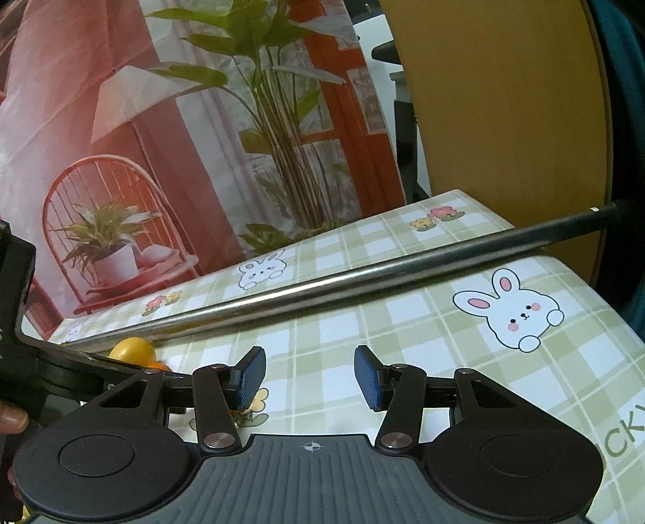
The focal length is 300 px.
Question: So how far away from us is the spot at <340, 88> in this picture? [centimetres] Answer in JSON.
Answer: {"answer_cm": 50.5}

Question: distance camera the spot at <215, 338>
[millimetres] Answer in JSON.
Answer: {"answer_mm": 318}

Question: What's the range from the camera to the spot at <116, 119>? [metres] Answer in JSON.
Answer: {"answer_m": 0.475}

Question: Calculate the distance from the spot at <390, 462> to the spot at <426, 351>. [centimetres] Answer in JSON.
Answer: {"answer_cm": 17.8}

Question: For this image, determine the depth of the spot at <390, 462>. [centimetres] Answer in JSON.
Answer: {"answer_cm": 5.1}

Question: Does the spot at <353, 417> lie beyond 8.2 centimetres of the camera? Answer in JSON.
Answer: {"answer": true}

